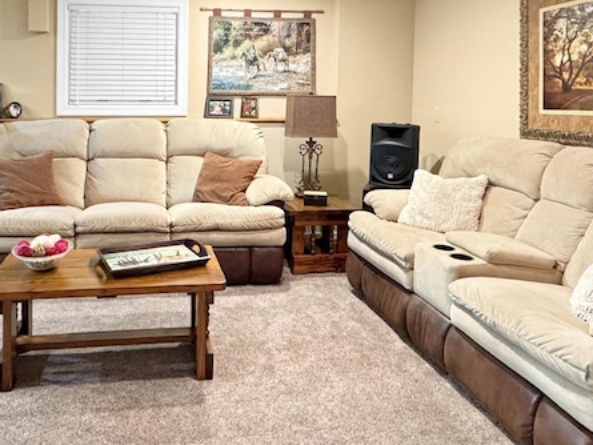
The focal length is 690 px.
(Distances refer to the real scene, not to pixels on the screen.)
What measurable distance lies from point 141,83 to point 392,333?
321 centimetres

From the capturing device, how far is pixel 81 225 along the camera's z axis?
14.6ft

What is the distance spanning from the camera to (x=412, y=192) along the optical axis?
4.47 meters

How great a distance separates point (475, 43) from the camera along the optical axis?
504 cm

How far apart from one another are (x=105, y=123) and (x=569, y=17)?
337 cm

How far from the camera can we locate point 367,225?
430cm

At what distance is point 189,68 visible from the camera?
5833 millimetres

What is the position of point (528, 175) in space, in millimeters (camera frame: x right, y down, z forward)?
(1283, -262, 3857)

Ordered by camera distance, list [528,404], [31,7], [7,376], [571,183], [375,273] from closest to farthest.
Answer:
[528,404] < [7,376] < [571,183] < [375,273] < [31,7]

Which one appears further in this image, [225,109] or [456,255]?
[225,109]

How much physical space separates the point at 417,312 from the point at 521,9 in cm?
222

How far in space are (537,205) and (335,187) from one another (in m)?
2.56

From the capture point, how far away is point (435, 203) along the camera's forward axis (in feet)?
14.0

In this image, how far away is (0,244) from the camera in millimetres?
4345

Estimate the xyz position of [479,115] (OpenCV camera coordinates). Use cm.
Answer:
(132, -77, 502)

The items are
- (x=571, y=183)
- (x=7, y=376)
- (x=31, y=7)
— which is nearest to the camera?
(x=7, y=376)

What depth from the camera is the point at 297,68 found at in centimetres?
596

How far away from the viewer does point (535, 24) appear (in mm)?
4326

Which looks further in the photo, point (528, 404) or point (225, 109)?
point (225, 109)

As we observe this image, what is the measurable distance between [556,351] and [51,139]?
4.14 meters

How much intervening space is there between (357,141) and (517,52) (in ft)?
5.85

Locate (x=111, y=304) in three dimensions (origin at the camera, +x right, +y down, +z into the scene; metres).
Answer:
(-1.14, 0.50, 4.23)

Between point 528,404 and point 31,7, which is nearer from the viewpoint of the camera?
point 528,404
